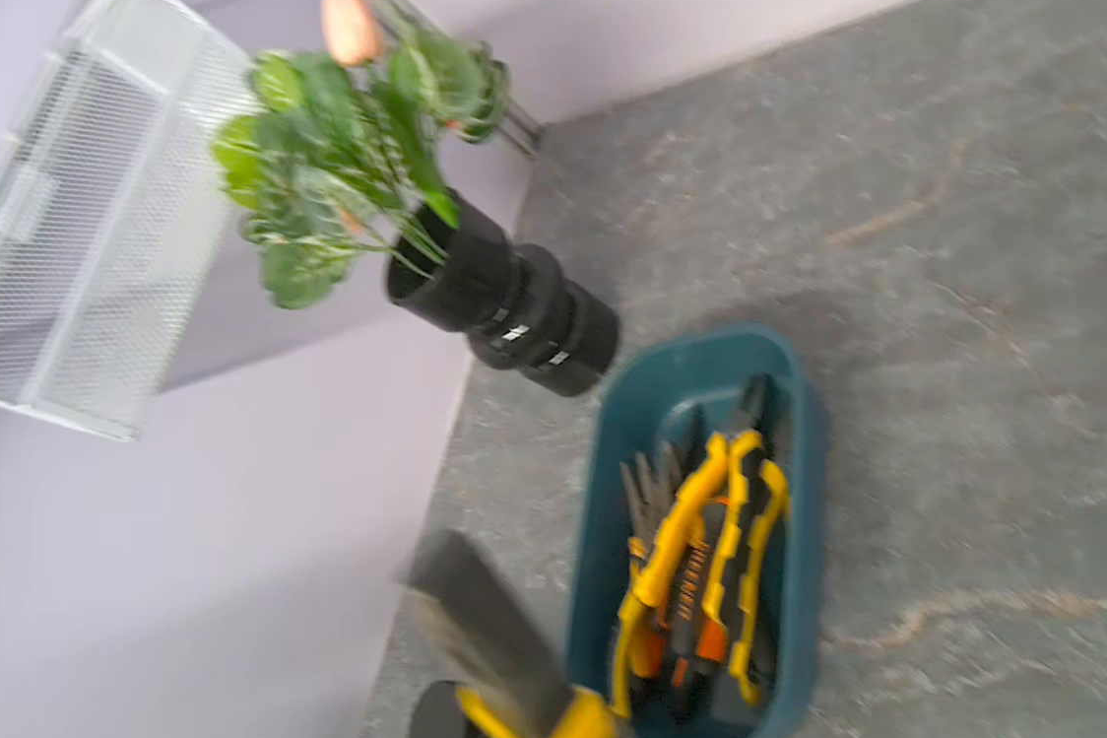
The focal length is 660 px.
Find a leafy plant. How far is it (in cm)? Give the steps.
Position in the image: (330, 161)
Opposite edges: (229, 194), (499, 123)
Size in the image = √((499 − 229)² + (194 − 123)²) = 279 px
True size ≈ 19.6 cm
Distance from the camera = focal length × true size ÷ size in the image = 660 × 19.6 ÷ 279 = 46.4 cm
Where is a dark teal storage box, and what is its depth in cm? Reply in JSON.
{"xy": [697, 370], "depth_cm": 47.8}
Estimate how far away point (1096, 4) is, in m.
0.431
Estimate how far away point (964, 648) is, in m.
0.355
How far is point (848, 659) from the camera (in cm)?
38.9
